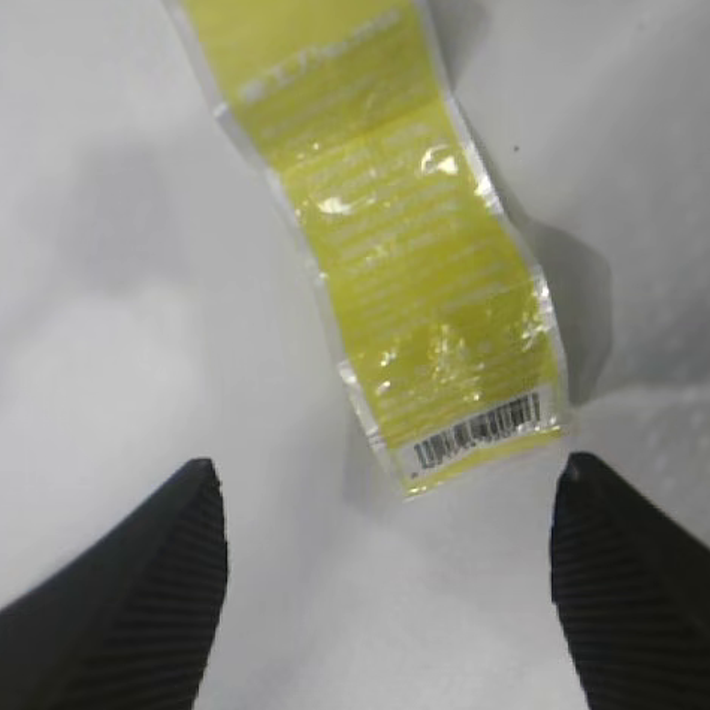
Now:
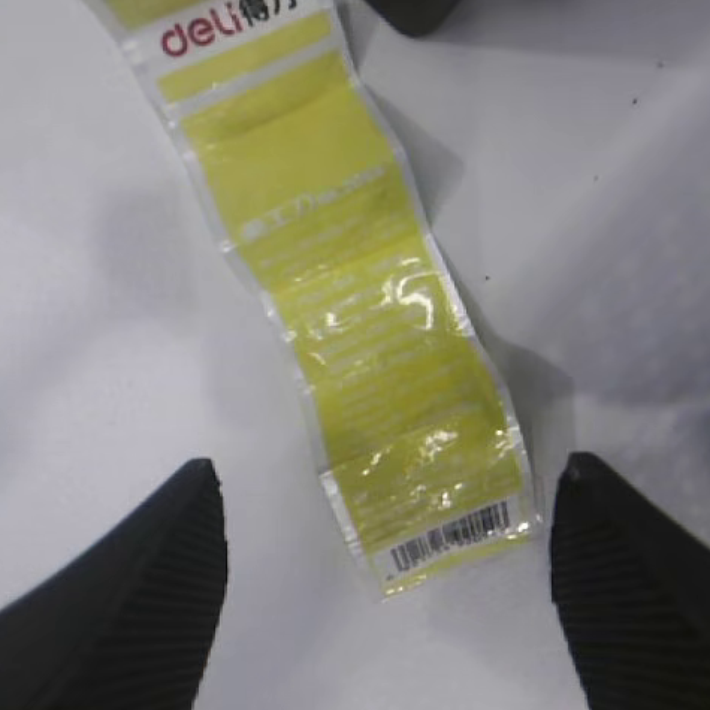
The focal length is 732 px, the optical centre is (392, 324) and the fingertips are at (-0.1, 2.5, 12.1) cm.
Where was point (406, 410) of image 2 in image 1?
[428, 294]
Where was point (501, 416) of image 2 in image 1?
[532, 297]
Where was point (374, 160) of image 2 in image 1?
[388, 4]
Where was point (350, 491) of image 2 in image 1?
[370, 381]
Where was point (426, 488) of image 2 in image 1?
[451, 378]
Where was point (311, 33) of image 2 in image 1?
out of view
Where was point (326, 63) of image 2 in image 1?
out of view
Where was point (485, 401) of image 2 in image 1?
[514, 281]
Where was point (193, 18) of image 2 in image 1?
out of view
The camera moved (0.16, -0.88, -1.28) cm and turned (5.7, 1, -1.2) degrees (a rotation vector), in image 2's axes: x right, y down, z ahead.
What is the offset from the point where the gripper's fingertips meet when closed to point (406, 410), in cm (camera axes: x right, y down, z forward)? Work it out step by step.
Match in image 1: (428, 294)
Lens distortion: small
Corrected for the turn = (428, 294) rotated by (-5.7, -1, 1.2) degrees = (415, 368)
Parallax in y = 368 − 410 = -42 px
Pixels from centre = 368 − 324 = 44 px
Depth = (focal length × move down − pixels from centre × move ahead) / parallax = (732 × (-0.88) − 44 × (-1.28)) / (-42) = (-644.16 − (-56.32)) / (-42) = -587.84 / (-42) = 14.0 cm
Right of the camera = (x − centre x) × depth / focal length = (406 − 392) × 14.0 / 732 = 0.3 cm
Down from the camera = (y − centre y) × depth / focal length = (410 − 324) × 14.0 / 732 = 1.6 cm
Offset = (right, down, depth) − fingertips = (0.3, 1.6, 14.0) − (-0.1, 2.5, 12.1) = (0.4, -0.9, 1.9) cm
Would the fingertips close on that exact spot? no
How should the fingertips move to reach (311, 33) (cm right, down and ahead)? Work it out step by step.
Match in image 1: out of view, so can't triangulate
Depth by eye ≈ 14.0 cm
Right of the camera = (x − centre x) × depth / focal length = (311 − 392) × 14.0 / 732 = -1.5 cm
Down from the camera = (y − centre y) × depth / focal length = (33 − 324) × 14.0 / 732 = -5.6 cm
Offset = (right, down, depth) − fingertips = (-1.5, -5.6, 14.0) − (-0.1, 2.5, 12.1) = (-1.4, -8.1, 1.9) cm
Would the fingertips close on that exact spot? no
